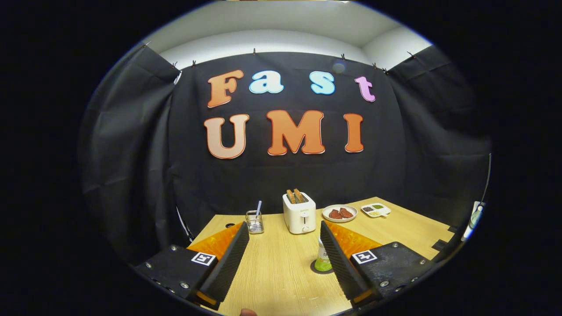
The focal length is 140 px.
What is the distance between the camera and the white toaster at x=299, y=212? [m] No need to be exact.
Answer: About 0.53 metres.
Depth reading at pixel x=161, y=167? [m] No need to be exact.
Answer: About 0.63 metres.
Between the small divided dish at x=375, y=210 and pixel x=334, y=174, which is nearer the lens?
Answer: The small divided dish at x=375, y=210.
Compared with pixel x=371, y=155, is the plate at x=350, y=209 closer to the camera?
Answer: Yes.
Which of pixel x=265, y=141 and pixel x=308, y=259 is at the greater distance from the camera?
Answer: Pixel x=265, y=141.
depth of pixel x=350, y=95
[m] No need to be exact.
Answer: About 0.87 metres.
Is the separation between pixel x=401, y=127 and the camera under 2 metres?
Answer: Yes.
